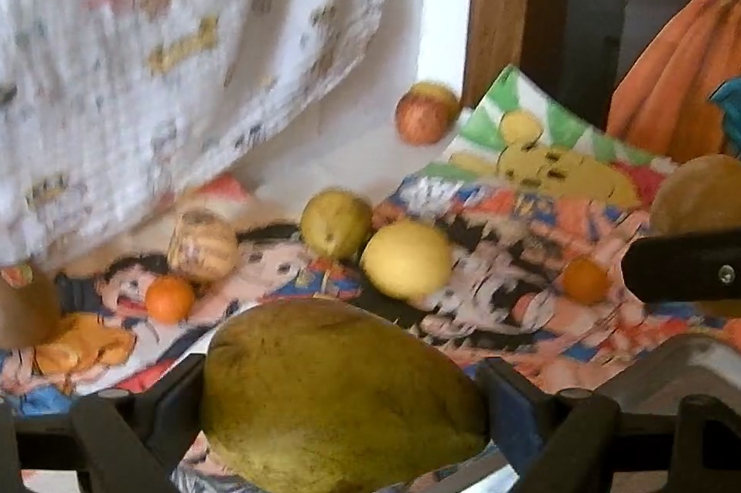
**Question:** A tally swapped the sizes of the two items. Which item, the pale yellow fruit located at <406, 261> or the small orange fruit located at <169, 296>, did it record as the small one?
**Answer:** The pale yellow fruit.

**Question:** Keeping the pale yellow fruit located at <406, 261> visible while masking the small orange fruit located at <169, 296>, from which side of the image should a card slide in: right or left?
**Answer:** Left.

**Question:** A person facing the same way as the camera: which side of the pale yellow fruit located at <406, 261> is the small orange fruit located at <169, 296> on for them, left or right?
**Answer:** Left.

